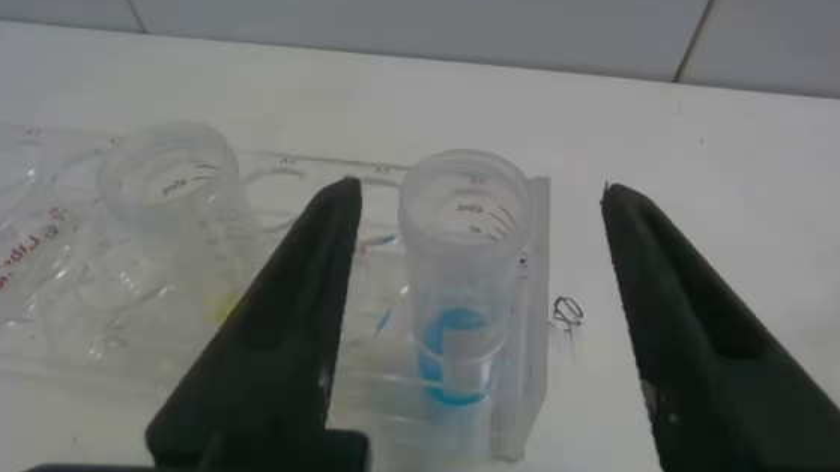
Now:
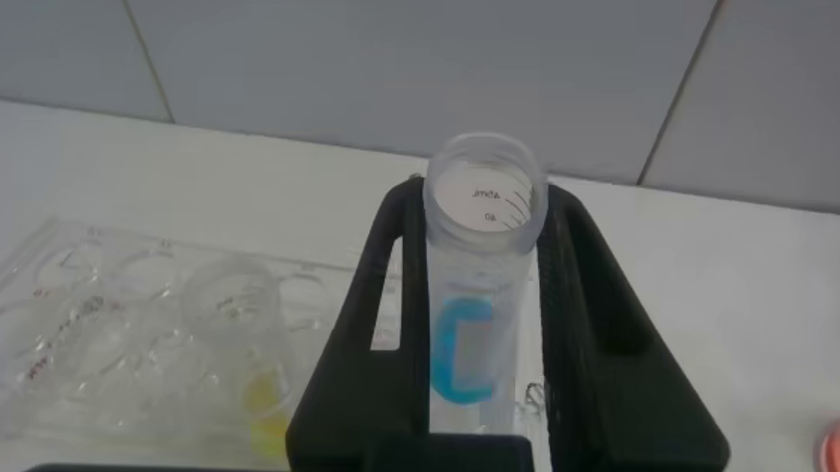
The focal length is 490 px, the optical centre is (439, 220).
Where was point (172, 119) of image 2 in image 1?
[144, 30]
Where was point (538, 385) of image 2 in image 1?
[568, 299]
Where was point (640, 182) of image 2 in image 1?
[677, 79]
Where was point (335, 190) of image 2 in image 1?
[328, 96]
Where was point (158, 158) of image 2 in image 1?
[128, 70]
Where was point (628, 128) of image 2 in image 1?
[667, 8]
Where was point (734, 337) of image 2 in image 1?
[794, 242]
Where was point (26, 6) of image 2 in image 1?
out of view
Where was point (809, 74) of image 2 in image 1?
out of view
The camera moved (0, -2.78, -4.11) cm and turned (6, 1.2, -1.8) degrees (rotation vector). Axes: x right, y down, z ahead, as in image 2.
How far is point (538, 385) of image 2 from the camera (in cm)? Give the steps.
Match in image 1: (568, 299)
Lens distortion: small
Corrected for the turn = (568, 299) rotated by (-6, -1.2, 1.8) degrees = (557, 356)
Shift in y = 356 - 385 = -29 px
Pixels from centre = 356 - 220 = 136 px
Depth = (focal length * move down - pixels from centre * move ahead) / shift = (490 * (-2.78) - 136 * (-4.11)) / (-29) = (-1362.2 - (-558.96)) / (-29) = -803.24 / (-29) = 27.7 cm
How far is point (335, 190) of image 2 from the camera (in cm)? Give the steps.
Match in image 1: (328, 96)
Lens distortion: small
Corrected for the turn = (328, 96) rotated by (-6, -1.2, 1.8) degrees = (323, 145)
Shift in y = 145 - 190 = -45 px
Pixels from centre = 145 - 220 = -75 px
Depth = (focal length * move down - pixels from centre * move ahead) / shift = (490 * (-2.78) - (-75) * (-4.11)) / (-45) = (-1362.2 - 308.25) / (-45) = -1670.45 / (-45) = 37.1 cm
